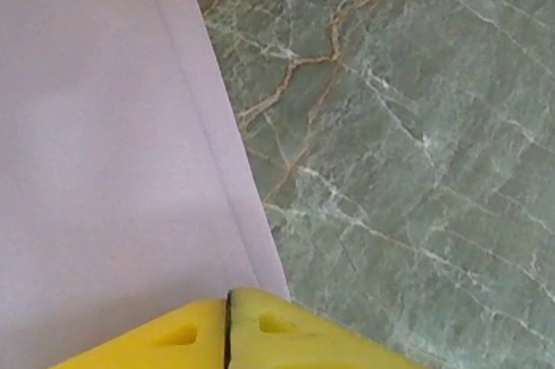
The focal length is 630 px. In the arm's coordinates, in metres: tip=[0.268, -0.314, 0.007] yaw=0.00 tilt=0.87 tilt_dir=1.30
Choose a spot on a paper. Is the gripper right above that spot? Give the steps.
Paper: pixel (50, 191)
Where the gripper would land: (234, 330)
Offset right in the picture ≈ -0.030 m
Offset up in the picture ≈ 0.020 m
Picture right, in the arm's axes = (cos(yaw), sin(yaw)) = (cos(0.00), sin(0.00)) = (1.000, 0.000)
Picture up, in the arm's axes = (-sin(yaw), cos(yaw)) = (0.000, 1.000)
Move = offset right × picture right + offset up × picture up = -0.030 × (1.000, 0.000) + 0.020 × (0.000, 1.000) = (-0.030, 0.020) m
Goal = tip + move = (0.268, -0.314) + (-0.030, 0.020) = (0.238, -0.294) m
Length of the move = √((-0.030)² + 0.020²) = 0.036 m
Lined up (within 0.02 m)? 0.036 ≥ 0.02, so no
